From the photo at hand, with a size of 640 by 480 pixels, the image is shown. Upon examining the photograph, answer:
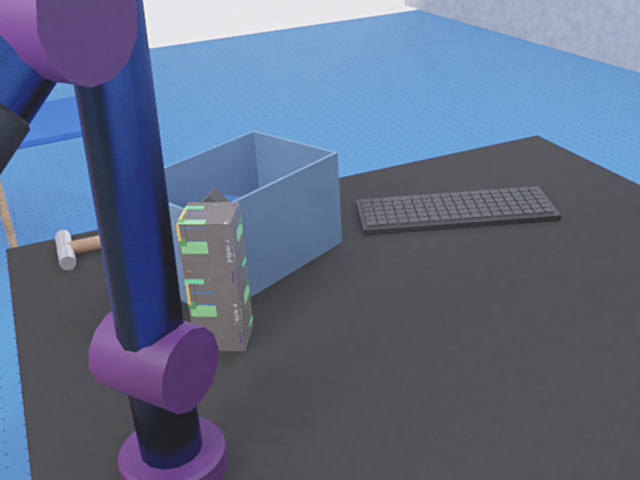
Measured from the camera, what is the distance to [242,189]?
1.433 metres

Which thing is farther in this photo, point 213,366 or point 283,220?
point 283,220

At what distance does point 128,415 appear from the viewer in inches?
39.01

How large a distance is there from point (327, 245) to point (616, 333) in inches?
19.46

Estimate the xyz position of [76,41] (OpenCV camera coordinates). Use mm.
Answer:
(-163, -133, 519)

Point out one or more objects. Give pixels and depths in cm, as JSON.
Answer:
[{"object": "keyboard", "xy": [455, 210], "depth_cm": 142.8}]

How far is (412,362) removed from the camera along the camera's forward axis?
105.7 cm

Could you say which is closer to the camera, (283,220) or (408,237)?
(283,220)

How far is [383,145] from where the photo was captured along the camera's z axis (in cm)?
362.7

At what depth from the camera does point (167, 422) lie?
0.824m

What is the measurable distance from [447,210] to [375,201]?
139mm

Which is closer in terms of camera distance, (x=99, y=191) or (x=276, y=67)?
(x=99, y=191)

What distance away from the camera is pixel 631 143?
3.481 m

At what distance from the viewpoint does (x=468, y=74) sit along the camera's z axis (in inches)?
180.42

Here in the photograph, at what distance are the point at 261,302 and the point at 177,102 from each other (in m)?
3.386

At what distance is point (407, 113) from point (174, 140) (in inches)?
47.10

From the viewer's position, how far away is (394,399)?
99.0cm

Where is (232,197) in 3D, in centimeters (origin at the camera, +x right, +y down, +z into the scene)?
(-14.8, -7.2, 131.5)
